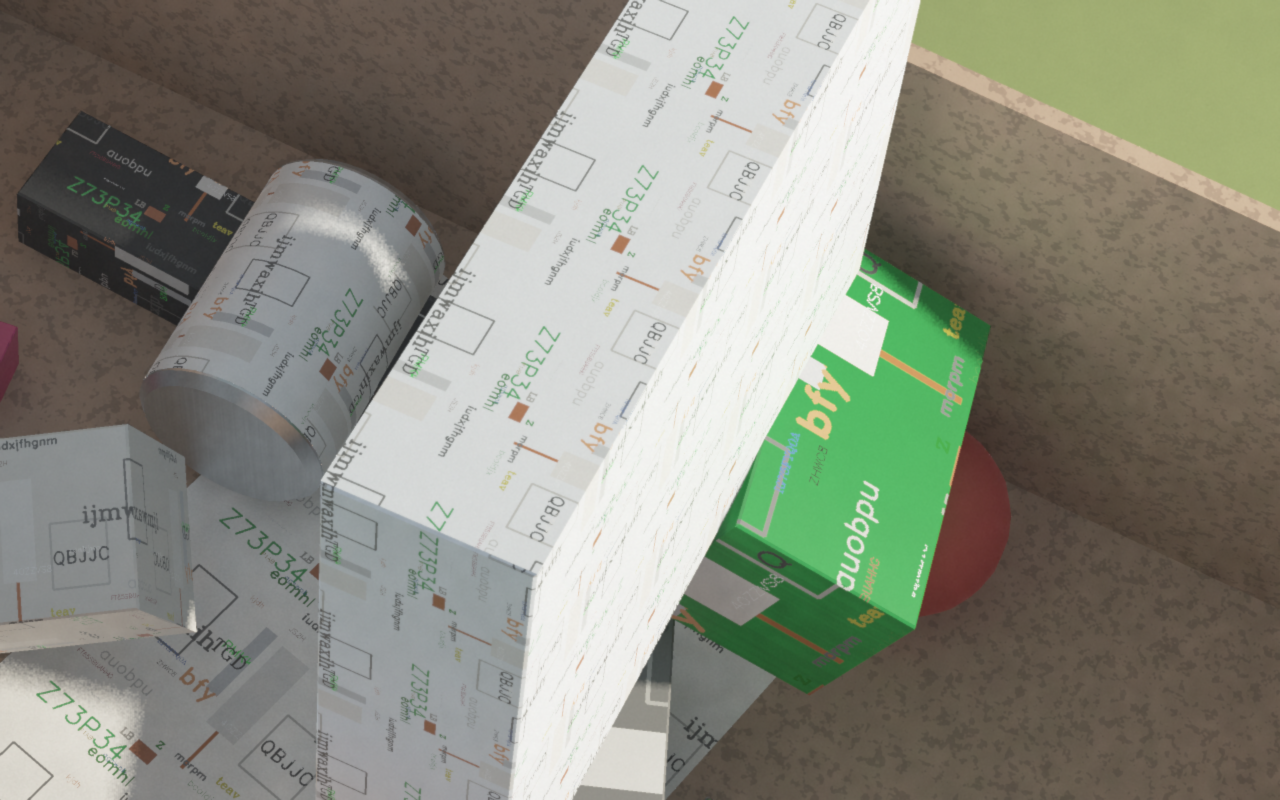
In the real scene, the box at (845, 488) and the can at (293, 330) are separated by 21.7 cm, point to point.
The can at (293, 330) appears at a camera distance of 116.9 cm.
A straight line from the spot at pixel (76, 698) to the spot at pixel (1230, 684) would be 43.0 cm long.
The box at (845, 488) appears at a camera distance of 108.3 cm.
